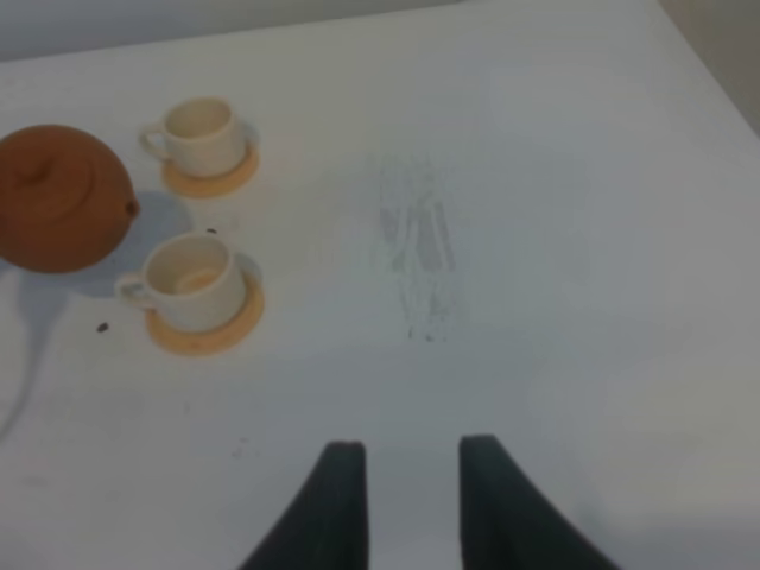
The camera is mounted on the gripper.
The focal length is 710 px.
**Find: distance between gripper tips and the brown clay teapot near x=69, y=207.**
Looks like 28.2 centimeters.

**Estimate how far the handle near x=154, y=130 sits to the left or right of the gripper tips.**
Should be 16.0 centimeters left.

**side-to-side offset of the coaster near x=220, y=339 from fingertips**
Looks like 9.6 centimeters left.

